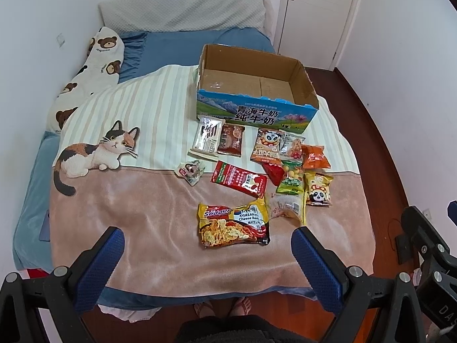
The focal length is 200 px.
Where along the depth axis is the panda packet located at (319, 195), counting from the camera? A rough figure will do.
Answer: 393mm
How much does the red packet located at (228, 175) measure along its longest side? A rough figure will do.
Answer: 111mm
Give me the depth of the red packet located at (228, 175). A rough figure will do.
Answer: 416mm
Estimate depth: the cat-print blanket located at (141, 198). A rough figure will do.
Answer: 393mm
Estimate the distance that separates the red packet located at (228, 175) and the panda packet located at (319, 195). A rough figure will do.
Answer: 205mm
